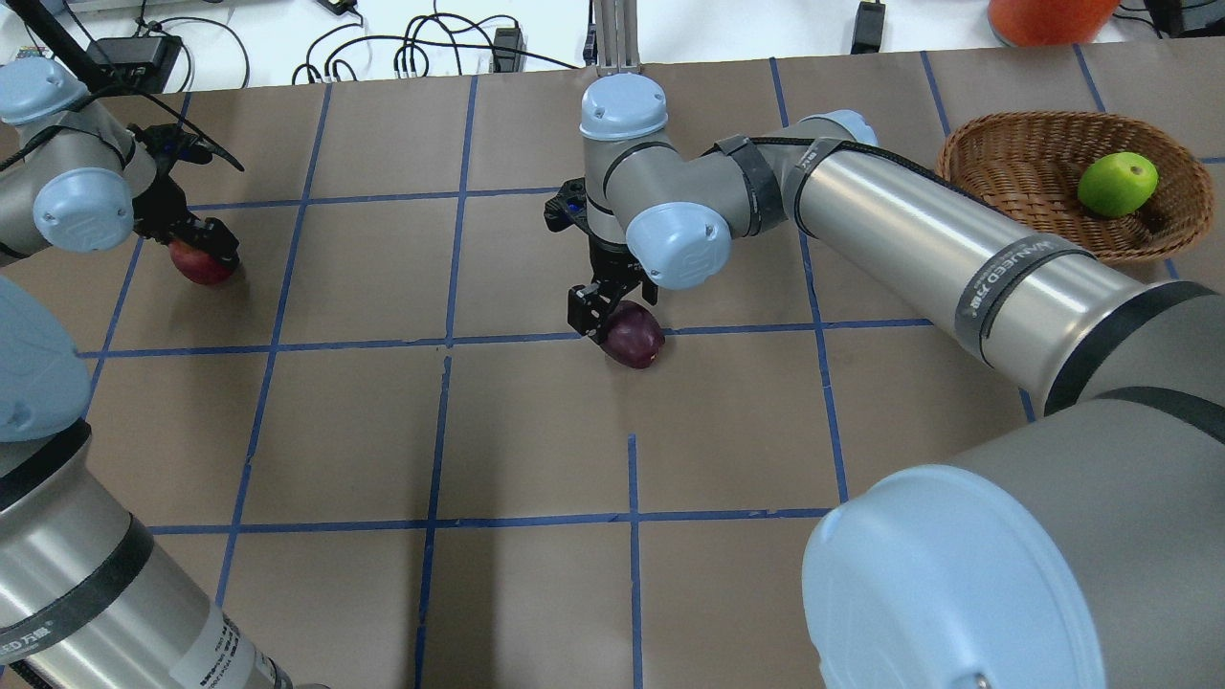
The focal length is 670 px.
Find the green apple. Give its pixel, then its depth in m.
(1121, 183), 0.844 m
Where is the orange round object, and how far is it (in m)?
(1030, 23), 1.097 m
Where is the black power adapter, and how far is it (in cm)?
(869, 23), 117.0 cm
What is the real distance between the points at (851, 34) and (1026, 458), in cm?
114.1
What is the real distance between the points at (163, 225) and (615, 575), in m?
0.685
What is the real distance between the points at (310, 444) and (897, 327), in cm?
76.4
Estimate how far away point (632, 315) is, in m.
0.815
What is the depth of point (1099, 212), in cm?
89.4
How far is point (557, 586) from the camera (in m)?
0.760
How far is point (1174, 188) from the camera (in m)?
0.876
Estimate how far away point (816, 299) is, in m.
0.896
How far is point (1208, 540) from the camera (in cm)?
20.5
